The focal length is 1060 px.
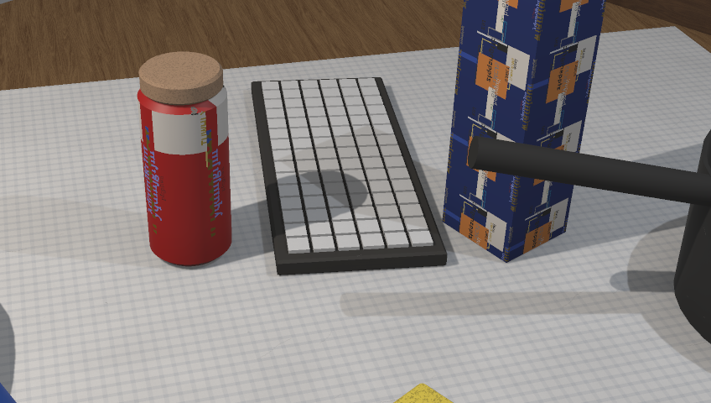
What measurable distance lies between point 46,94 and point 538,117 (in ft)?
1.669

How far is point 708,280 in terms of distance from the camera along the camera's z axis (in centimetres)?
73.6

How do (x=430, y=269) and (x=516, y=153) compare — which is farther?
(x=430, y=269)

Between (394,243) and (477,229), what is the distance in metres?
0.071

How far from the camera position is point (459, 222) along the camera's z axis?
33.42 inches

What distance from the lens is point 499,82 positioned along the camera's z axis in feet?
2.496

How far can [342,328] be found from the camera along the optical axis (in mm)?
748

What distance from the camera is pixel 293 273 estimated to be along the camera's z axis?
0.796 metres

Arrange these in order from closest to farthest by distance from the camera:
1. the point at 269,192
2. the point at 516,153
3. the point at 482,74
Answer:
the point at 516,153, the point at 482,74, the point at 269,192

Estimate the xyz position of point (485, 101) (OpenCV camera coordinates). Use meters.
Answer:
(0.096, -0.074, 0.778)

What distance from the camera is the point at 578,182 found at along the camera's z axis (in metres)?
0.701

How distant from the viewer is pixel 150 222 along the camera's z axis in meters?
0.791

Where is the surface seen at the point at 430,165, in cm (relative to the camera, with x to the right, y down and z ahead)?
(6.7, -3.2, 94.1)

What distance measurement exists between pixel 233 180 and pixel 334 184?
0.302 feet

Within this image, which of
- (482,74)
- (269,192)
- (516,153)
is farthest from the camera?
(269,192)

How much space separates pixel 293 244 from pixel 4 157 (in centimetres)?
29.7

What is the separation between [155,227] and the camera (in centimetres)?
78.7

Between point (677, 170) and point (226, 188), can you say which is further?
point (226, 188)

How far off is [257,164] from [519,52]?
28.8 centimetres

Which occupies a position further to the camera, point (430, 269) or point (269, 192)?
point (269, 192)

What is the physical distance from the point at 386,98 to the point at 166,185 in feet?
1.043

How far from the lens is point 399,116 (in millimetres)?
1016

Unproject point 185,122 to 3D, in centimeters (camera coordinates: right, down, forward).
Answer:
(-11.7, -5.5, 72.9)
